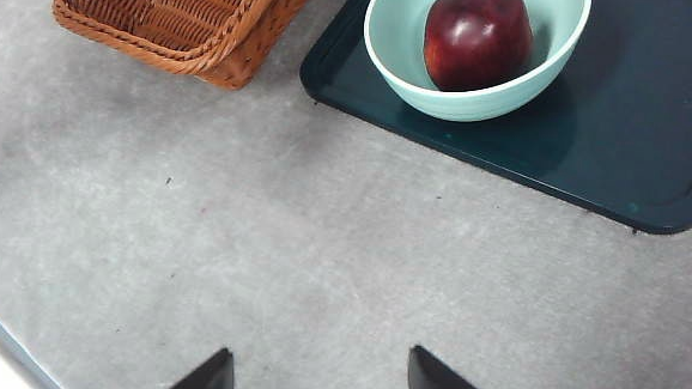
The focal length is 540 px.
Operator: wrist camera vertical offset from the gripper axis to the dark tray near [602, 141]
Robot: up by 1.1 cm
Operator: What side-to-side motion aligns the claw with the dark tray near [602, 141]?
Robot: right by 15.8 cm
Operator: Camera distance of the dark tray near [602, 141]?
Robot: 30.3 cm
